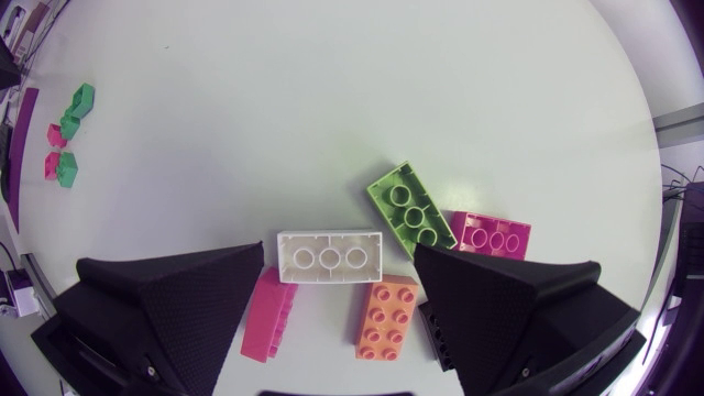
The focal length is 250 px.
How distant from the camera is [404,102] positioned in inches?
6.82

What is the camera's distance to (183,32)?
0.178 metres

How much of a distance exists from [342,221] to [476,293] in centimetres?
11.3

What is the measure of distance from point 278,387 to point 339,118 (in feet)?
0.755

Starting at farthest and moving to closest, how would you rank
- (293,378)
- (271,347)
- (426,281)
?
(293,378) → (271,347) → (426,281)

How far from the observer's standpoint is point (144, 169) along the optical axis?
0.170 meters

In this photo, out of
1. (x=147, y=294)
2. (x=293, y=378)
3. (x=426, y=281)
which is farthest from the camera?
(x=293, y=378)

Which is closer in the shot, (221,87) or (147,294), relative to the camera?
(147,294)

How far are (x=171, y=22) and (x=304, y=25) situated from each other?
159 mm

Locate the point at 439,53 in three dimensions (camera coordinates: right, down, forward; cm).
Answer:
(8.0, -10.9, 17.6)

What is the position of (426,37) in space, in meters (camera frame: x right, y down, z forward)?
(0.071, -0.124, 0.177)

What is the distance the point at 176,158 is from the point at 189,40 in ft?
0.390

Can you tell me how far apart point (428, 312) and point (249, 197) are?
152 mm

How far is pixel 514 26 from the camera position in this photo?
180 mm

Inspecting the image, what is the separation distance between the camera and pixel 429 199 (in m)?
0.148

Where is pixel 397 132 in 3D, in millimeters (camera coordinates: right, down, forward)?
(39, -37, 172)

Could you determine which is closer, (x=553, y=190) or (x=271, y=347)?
(x=271, y=347)

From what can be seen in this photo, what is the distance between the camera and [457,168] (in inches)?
6.72

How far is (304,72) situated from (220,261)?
15.1 centimetres

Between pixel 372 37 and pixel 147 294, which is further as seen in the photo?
pixel 372 37

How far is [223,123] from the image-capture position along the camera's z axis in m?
0.172

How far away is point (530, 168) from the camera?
6.73 inches

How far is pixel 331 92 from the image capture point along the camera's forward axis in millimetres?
174
